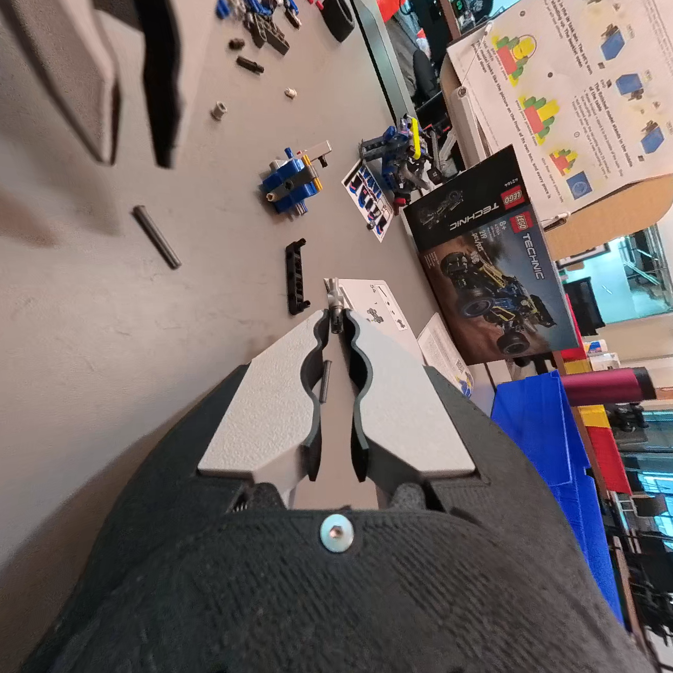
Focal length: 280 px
Query: Which is further into the scene, the point at [88, 556] or the point at [588, 288]?
Result: the point at [588, 288]
Query: Estimate how far from the lens the point at [538, 478] is.
Result: 2.5 in
Query: Estimate how far from the lens the point at [497, 205] is.
Result: 13.4 in
